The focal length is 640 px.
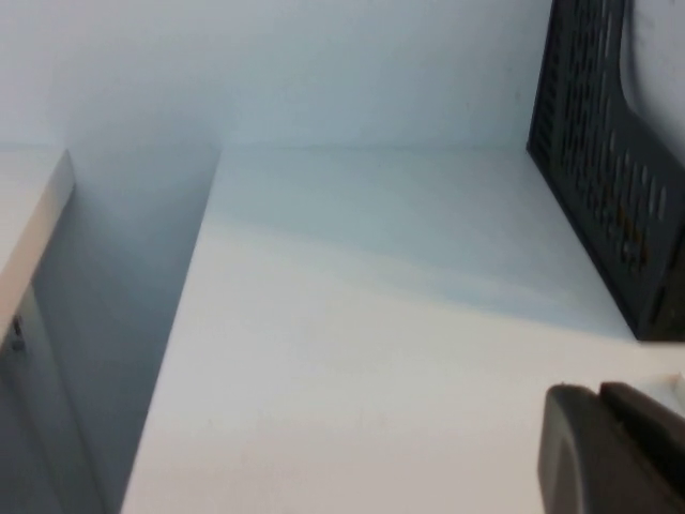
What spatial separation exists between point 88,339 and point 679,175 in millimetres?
606

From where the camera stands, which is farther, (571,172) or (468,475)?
(571,172)

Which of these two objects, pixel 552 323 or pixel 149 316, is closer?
pixel 552 323

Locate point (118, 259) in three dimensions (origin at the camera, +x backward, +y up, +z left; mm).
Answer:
(-665, 7, 226)

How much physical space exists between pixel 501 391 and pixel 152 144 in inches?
15.77

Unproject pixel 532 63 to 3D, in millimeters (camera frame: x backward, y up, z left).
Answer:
(-578, 180, -172)

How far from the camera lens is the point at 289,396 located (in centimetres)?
35.0

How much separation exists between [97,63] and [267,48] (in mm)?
145

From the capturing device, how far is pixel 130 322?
27.97 inches

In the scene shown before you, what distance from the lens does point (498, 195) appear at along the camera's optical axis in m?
0.541

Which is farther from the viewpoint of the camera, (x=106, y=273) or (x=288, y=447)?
(x=106, y=273)

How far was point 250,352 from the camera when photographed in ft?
1.242

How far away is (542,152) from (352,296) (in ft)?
0.851

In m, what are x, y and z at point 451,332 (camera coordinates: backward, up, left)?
(-0.398, -0.041, -0.069)

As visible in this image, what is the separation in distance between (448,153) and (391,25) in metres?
0.126

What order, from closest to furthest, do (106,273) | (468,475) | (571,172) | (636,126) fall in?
(468,475), (636,126), (571,172), (106,273)

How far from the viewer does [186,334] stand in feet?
1.281

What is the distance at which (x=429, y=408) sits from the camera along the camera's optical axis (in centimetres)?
34.6

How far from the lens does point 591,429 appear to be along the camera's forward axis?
0.304 ft

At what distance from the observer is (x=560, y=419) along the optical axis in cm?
10.2

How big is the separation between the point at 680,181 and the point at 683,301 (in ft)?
0.234

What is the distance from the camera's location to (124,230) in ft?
2.123

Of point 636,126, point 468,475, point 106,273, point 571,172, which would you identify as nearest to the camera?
point 468,475
